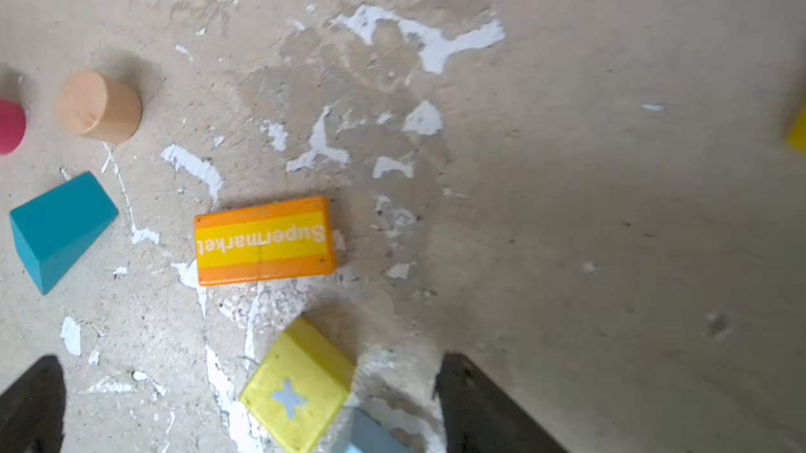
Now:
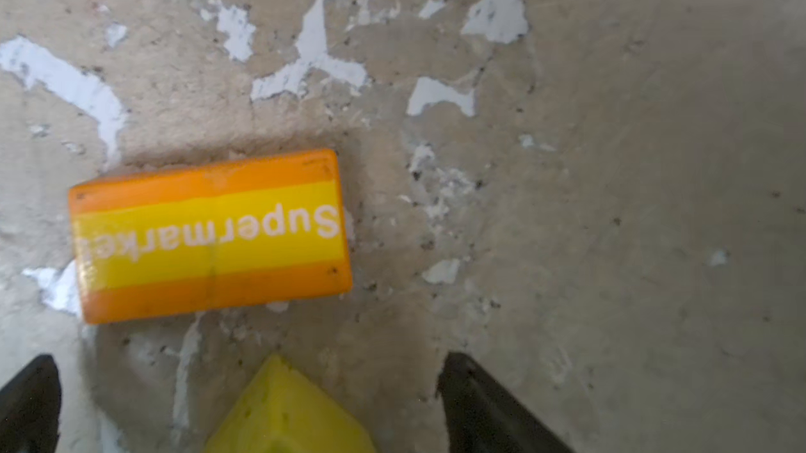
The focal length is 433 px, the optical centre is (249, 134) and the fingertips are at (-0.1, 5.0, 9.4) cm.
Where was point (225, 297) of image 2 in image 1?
[266, 273]
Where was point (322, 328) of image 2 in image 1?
[328, 303]
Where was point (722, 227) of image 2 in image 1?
[589, 246]
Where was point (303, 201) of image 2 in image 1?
[306, 222]
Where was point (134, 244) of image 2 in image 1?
[223, 244]
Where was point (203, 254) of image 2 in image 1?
[256, 250]
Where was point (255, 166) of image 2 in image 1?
[283, 205]
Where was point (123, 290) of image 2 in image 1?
[217, 268]
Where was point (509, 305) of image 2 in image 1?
[443, 293]
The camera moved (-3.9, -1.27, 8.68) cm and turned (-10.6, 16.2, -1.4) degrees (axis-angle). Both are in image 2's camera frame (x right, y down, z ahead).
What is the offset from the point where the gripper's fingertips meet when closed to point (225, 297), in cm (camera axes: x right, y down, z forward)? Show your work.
Match in image 1: (266, 273)
Lens distortion: small
Corrected for the turn = (266, 273) rotated by (10.6, -16.2, 1.4) degrees = (141, 190)
Shift in y = 190 - 297 = -107 px
Pixels from centre = 190 - 134 = 56 px
Depth = (focal length * move down - pixels from centre * move ahead) / shift = (433 * (-1.27) - 56 * 8.68) / (-107) = (-549.91 - 486.08) / (-107) = -1035.99 / (-107) = 9.7 cm
Right of the camera ~ -0.5 cm
Down from the camera ~ 3.4 cm
From the fingertips = (right, down, depth) - fingertips = (-0.5, 3.4, 9.7) - (-0.1, 5.0, 9.4) = (-0.4, -1.6, 0.3) cm
Between the fingers? maybe
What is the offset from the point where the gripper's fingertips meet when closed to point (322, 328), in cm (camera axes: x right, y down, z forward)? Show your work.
Match in image 1: (328, 303)
Lens distortion: small
Corrected for the turn = (328, 303) rotated by (10.6, -16.2, 1.4) degrees = (200, 215)
Shift in x = 200 - 322 = -122 px
Pixels from centre = 200 - 249 = -49 px
Depth = (focal length * move right - pixels from centre * move ahead) / shift = (433 * (-3.9) - (-49) * 8.68) / (-122) = (-1688.7 - (-425.32)) / (-122) = -1263.38 / (-122) = 10.4 cm
Right of the camera ~ 1.8 cm
Down from the camera ~ 4.3 cm
From the fingertips = (right, down, depth) - fingertips = (1.8, 4.3, 10.4) - (-0.1, 5.0, 9.4) = (1.9, -0.7, 1.0) cm
Between the fingers? maybe
